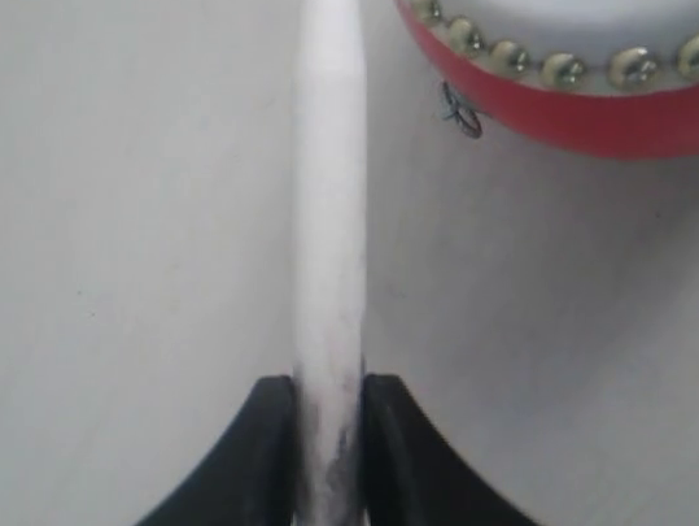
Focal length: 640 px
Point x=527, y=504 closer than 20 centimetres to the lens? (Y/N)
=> N
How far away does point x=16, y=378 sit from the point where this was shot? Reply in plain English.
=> That's 38.6 centimetres.
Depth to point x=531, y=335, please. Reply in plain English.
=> 23.6 centimetres or so.
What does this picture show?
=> A dark two-fingered gripper holds a white stick over a pale surface, next to a round red object with a white top and a row of gold-coloured studs.
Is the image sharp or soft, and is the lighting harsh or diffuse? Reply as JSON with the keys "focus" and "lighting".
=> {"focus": "soft", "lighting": "diffuse"}
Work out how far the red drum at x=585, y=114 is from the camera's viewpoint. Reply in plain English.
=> 14.6 centimetres or so.
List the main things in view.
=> White stick, dark gripper fingers, round red object with gold studs, pale surface
